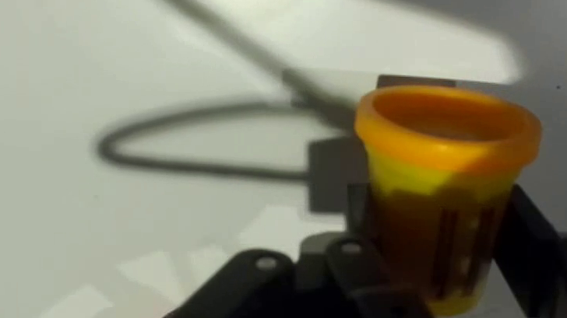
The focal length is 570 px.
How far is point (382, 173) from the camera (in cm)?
14.9
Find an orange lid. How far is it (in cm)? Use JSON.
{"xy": [481, 130], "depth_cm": 17.4}
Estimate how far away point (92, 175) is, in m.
0.209
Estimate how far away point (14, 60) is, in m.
0.195
